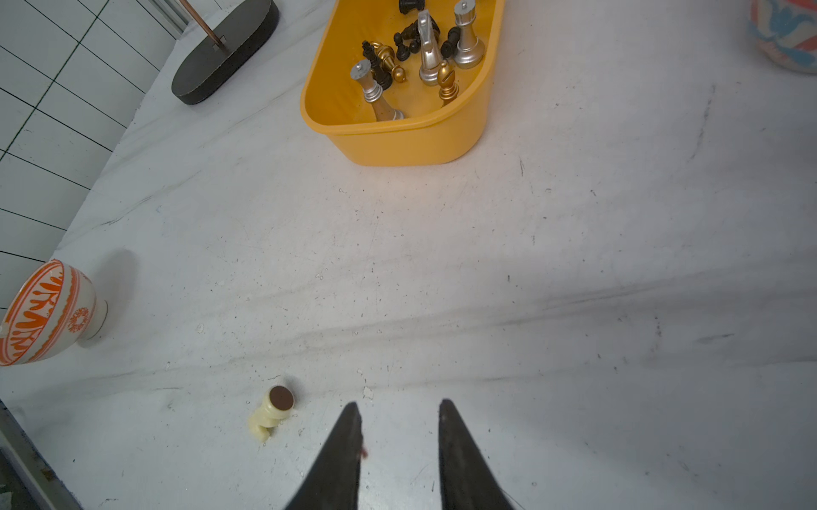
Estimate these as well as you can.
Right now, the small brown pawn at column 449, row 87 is 8.7 in from the gripper tips.
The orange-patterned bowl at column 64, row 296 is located 16.4 in from the end effector's fingertips.
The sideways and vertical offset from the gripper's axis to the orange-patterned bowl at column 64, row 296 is 14.2 in to the left and 3.4 in down.
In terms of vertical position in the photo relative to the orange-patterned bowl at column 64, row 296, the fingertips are further down.
